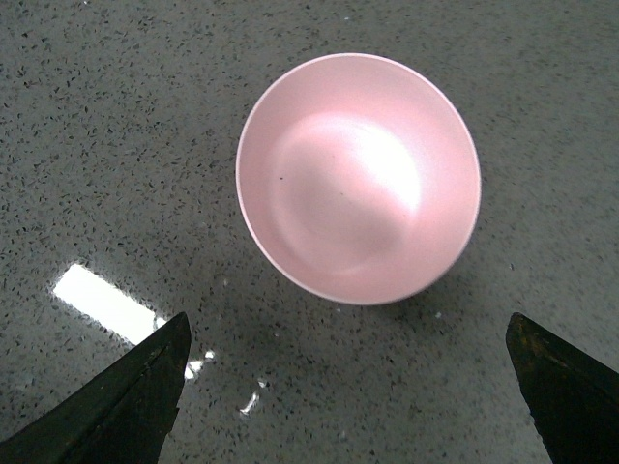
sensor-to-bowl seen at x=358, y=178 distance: 0.229 meters.
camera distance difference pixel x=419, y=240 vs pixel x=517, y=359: 0.117 meters.
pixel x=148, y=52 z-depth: 0.211 meters.
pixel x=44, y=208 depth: 0.193 meters.
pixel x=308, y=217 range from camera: 0.220 meters.
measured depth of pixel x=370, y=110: 0.217 meters.
